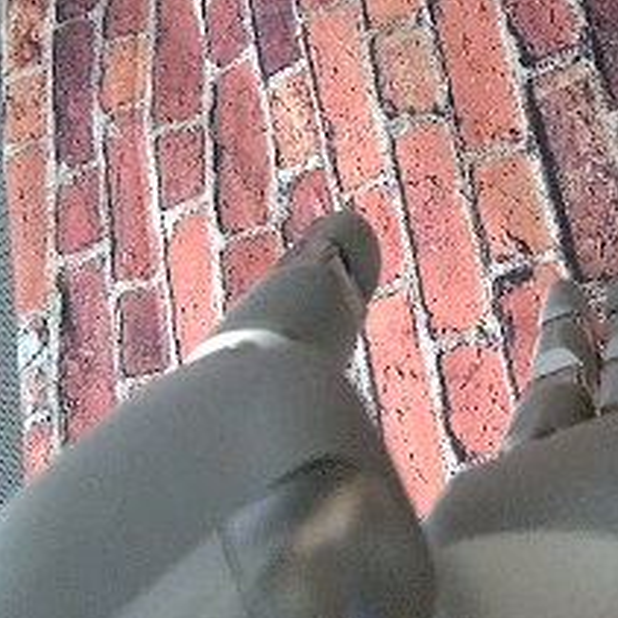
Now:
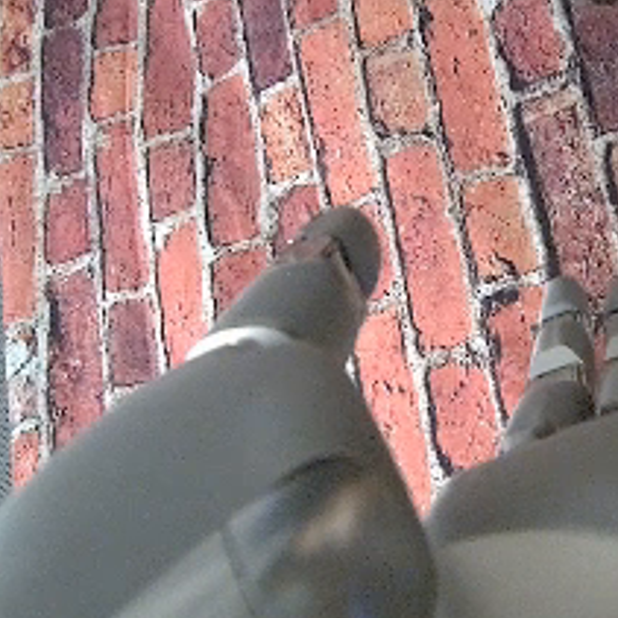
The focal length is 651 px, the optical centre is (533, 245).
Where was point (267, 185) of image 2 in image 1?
[277, 171]
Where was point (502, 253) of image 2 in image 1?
[514, 232]
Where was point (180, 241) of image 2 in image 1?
[190, 229]
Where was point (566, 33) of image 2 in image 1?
[578, 5]
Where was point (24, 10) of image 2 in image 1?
[37, 4]
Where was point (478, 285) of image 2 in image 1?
[490, 265]
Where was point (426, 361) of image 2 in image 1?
[437, 344]
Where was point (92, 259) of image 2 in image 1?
[103, 248]
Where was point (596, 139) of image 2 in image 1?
[610, 112]
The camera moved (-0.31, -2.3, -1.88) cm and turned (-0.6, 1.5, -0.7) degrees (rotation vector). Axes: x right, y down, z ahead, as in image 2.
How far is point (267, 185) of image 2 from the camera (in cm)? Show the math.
Match in image 1: (277, 171)
Lens distortion: small
Corrected for the turn = (277, 171) rotated by (0.6, -1.5, 0.7) degrees = (258, 160)
Disparity in y = 160 - 185 = -25 px
Pixels from centre = 160 - 245 = -85 px
Depth = (focal length × move down - pixels from centre × move ahead) / disparity = (651 × (-2.3) - (-85) × (-1.88)) / (-25) = (-1497.3 - 159.8) / (-25) = -1657.1 / (-25) = 66.3 cm
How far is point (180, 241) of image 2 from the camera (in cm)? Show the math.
Match in image 1: (190, 229)
Lens distortion: small
Corrected for the turn = (190, 229) rotated by (0.6, -1.5, 0.7) degrees = (168, 218)
Disparity in y = 218 - 241 = -23 px
Pixels from centre = 218 - 245 = -27 px
Depth = (focal length × move down - pixels from centre × move ahead) / disparity = (651 × (-2.3) - (-27) × (-1.88)) / (-23) = (-1497.3 - 50.76) / (-23) = -1548.06 / (-23) = 67.3 cm
